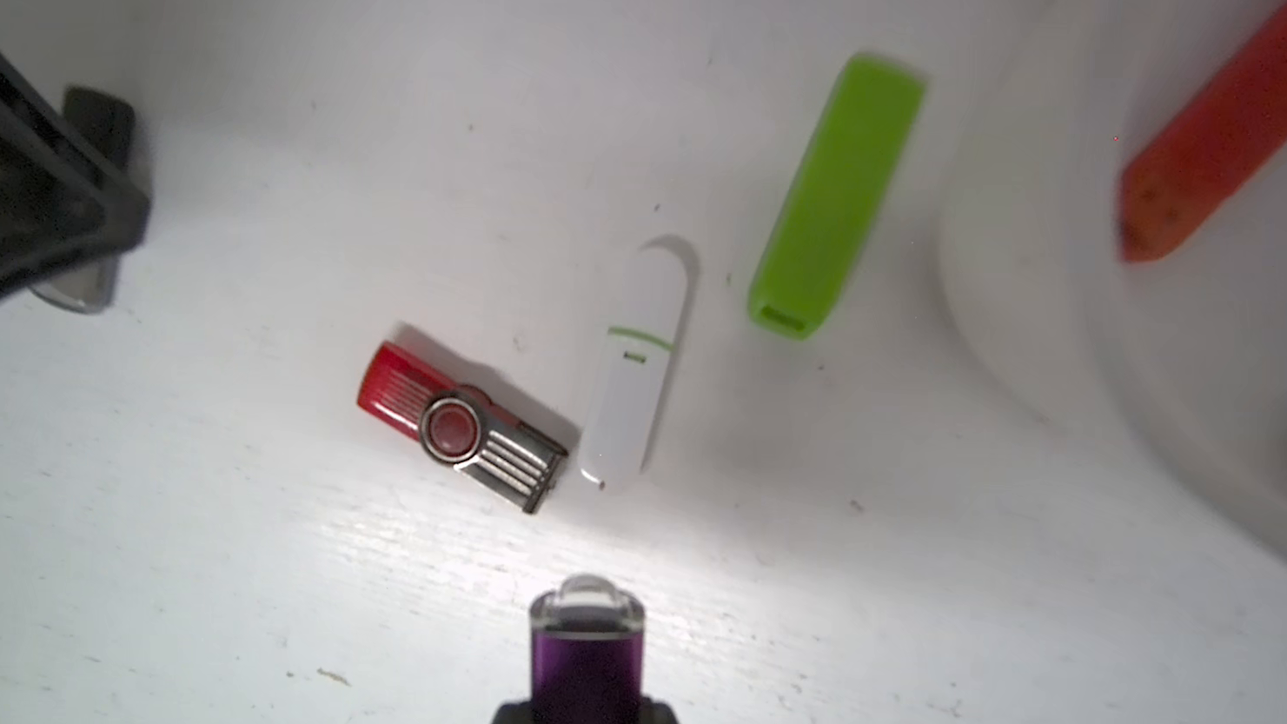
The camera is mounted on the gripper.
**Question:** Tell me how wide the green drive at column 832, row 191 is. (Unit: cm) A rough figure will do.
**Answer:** Roughly 2cm

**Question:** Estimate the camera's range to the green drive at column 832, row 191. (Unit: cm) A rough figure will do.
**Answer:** Roughly 13cm

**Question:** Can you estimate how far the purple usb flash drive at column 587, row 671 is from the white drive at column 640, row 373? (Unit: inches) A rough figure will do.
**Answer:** Roughly 3in

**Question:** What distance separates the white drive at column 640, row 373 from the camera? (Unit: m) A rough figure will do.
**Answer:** Roughly 0.14m

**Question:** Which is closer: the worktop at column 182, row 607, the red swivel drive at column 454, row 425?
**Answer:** The red swivel drive

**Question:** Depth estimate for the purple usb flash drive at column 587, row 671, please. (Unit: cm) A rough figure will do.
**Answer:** Roughly 9cm

